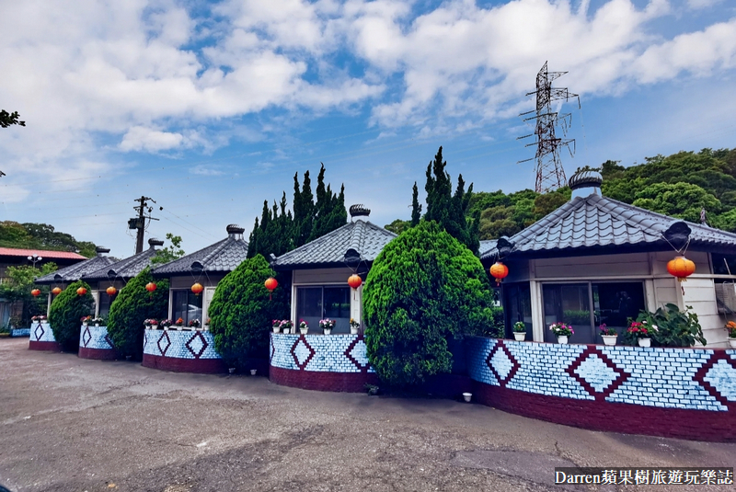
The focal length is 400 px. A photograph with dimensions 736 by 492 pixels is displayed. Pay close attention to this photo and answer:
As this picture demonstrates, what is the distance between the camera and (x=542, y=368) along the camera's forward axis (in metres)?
7.18

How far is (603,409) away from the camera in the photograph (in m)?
6.58

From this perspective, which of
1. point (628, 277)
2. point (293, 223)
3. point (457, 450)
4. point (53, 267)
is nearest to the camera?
point (457, 450)

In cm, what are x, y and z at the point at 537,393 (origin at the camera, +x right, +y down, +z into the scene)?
(309, 268, 720)

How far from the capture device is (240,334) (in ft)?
38.0

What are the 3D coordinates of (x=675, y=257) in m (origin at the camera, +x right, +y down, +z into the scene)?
(5.17, 0.20, 6.64)

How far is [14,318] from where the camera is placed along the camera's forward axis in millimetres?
25906

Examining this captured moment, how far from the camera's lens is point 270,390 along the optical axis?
395 inches

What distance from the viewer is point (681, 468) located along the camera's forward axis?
5219mm

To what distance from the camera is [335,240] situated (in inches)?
476

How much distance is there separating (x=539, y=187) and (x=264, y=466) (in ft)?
112

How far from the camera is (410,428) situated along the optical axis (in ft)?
22.9

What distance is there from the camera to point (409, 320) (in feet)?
26.8

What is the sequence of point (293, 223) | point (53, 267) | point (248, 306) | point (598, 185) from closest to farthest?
point (598, 185) < point (248, 306) < point (293, 223) < point (53, 267)

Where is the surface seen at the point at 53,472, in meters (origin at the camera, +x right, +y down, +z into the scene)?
(-4.37, 3.14, 5.50)

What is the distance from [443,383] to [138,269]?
14.8 m

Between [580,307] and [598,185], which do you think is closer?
[580,307]

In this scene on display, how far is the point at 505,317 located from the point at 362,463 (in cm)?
522

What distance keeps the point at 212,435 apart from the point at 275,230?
6983 millimetres

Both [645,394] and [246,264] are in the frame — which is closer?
[645,394]

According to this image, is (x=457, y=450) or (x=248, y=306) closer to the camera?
(x=457, y=450)

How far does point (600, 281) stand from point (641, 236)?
1159 millimetres

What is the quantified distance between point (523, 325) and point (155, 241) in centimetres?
1848
